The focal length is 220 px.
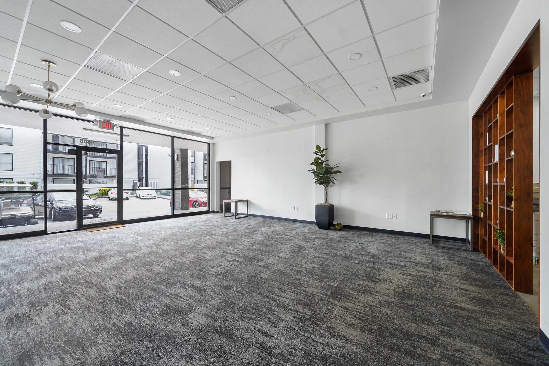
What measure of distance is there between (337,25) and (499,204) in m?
3.18

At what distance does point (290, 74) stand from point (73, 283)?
418 centimetres

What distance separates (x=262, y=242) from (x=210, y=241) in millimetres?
1097

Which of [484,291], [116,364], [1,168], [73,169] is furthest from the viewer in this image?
[73,169]

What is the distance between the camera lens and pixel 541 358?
5.16 ft

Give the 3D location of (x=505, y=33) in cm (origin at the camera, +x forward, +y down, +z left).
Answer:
(241, -161, -248)

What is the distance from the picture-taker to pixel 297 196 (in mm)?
6918

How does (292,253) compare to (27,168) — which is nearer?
(292,253)

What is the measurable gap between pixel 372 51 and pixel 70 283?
4.92 metres

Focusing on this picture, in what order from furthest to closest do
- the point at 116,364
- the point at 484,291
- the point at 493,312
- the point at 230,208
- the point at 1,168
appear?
the point at 230,208, the point at 1,168, the point at 484,291, the point at 493,312, the point at 116,364

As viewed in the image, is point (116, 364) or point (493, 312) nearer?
point (116, 364)

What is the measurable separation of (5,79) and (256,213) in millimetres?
6381

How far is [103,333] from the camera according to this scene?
6.01ft

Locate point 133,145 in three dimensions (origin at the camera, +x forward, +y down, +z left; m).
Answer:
(6.83, -1.15, 4.31)

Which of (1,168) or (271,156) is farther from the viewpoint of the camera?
(271,156)

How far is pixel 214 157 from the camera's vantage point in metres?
9.18

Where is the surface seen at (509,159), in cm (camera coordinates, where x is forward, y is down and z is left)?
(271, -28, -284)

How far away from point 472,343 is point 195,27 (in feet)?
13.1

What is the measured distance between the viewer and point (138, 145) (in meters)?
6.97

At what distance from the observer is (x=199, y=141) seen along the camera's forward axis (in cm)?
873

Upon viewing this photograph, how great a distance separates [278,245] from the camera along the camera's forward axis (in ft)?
14.3

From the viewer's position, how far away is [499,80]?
258 cm

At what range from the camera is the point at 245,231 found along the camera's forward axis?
560 centimetres
